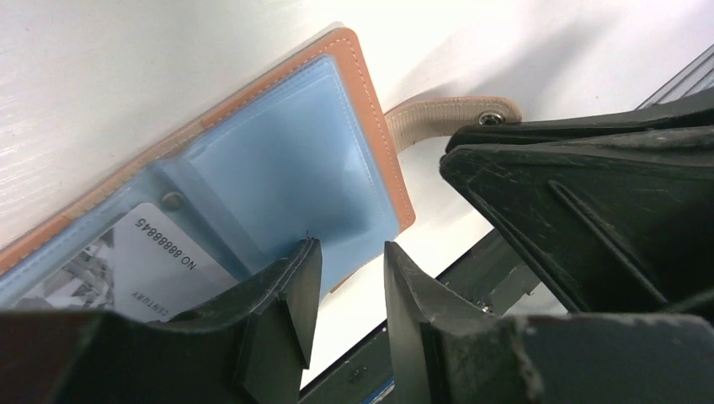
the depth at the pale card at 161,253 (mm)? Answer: 115mm
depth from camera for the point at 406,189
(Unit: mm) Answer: 177mm
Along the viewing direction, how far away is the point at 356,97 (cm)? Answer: 13.6cm
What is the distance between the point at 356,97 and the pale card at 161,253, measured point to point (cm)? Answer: 8.6cm
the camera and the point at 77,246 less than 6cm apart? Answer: No
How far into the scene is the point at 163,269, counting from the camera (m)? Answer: 0.118m
